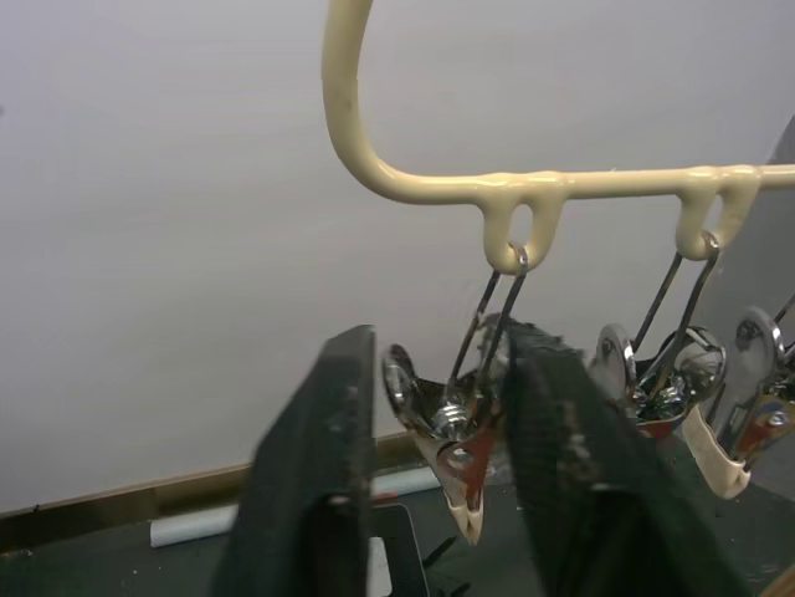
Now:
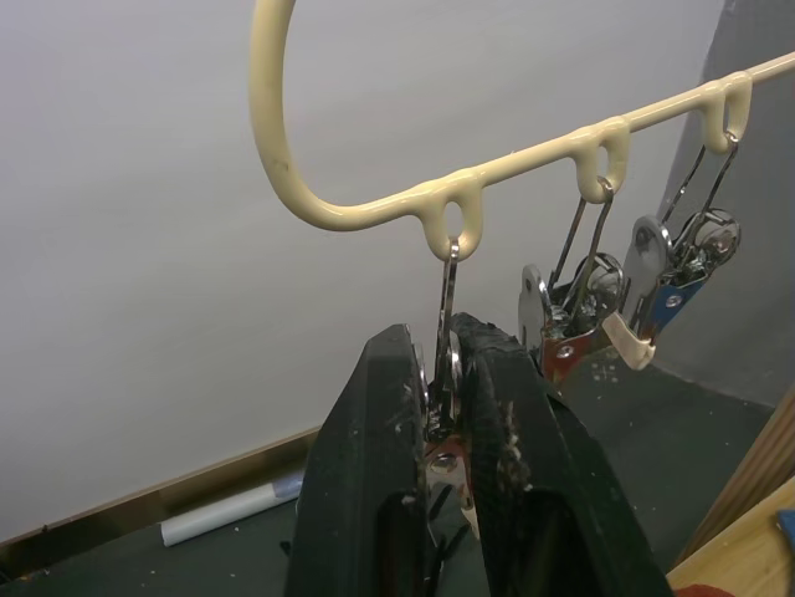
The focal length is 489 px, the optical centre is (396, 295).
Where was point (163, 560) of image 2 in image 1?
[147, 561]
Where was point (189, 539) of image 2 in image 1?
[177, 543]
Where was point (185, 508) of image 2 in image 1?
[178, 509]
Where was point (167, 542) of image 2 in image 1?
[154, 543]
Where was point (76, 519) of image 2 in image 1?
[68, 504]
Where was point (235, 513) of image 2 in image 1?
[228, 523]
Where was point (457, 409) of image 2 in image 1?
on the gripper
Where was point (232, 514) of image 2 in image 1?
[225, 524]
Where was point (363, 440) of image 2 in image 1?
on the gripper
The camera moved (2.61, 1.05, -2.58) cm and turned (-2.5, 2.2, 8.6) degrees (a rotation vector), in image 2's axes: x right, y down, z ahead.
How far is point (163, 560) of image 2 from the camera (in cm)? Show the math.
Same point in image 1: (147, 561)
Lens distortion: small
Without the rotation = (147, 561) rotated by (2.5, -2.2, -8.6) degrees = (171, 574)
Parallax in y = 574 - 560 = 14 px
Pixels from centre = 574 - 295 = 279 px
Depth = (focal length * move down - pixels from centre * move ahead) / parallax = (489 * 1.05 - 279 * (-2.58)) / 14 = (513.45 - (-719.82)) / 14 = 1233.27 / 14 = 88.1 cm
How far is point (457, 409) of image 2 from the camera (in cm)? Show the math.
Same point in image 1: it moves with the camera, so can't triangulate
Estimated depth: about 9.1 cm
